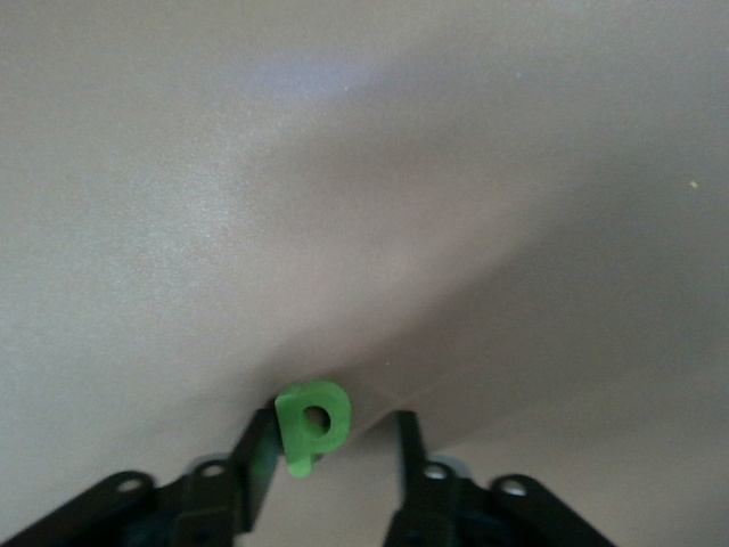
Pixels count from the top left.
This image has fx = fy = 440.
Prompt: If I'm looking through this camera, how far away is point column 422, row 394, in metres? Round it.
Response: 0.15 m, roughly.

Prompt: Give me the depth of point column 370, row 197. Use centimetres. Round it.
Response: I'd say 14 cm.

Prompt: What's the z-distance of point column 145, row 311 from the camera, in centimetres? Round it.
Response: 15 cm or so.

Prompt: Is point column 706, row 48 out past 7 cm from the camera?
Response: Yes

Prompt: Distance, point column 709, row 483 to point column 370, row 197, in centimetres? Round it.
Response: Approximately 16 cm.

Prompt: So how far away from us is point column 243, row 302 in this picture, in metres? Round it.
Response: 0.15 m, roughly.

